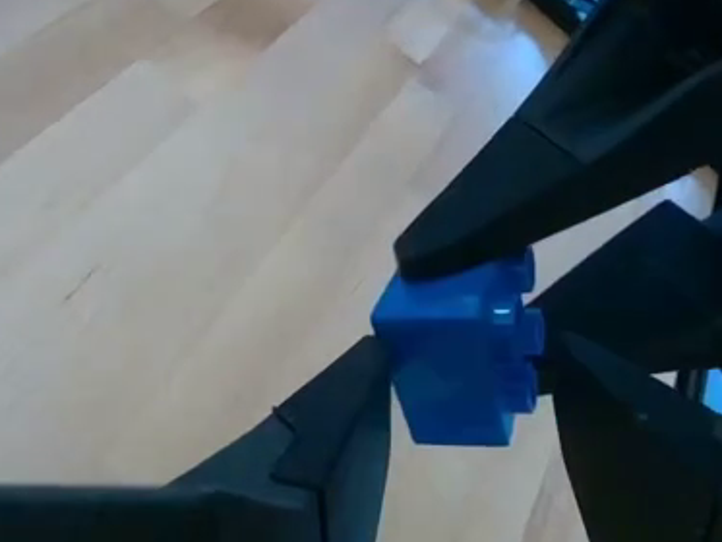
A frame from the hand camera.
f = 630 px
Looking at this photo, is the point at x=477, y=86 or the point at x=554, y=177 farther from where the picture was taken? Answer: point at x=477, y=86
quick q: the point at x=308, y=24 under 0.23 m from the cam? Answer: no
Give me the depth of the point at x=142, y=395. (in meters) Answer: 0.34
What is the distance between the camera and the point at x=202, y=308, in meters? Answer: 0.37
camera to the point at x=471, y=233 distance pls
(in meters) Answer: 0.12
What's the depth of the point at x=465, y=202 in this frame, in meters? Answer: 0.12
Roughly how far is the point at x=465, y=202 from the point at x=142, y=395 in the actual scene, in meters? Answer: 0.27
